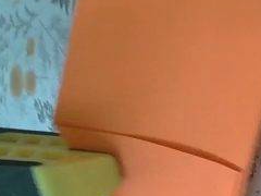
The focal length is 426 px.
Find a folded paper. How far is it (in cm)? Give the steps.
Position in the image: (184, 31)
Endpoints: (60, 89), (257, 140)
Apparent span = √((257 - 60)² + (140 - 89)²) = 203 px
Real span ≈ 9.4 cm
Depth = focal length · real span / apparent span = 426 · 9.4 / 203 = 19.7 cm
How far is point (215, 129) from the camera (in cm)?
18.9
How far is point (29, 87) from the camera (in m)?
0.462
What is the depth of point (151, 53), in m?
0.189
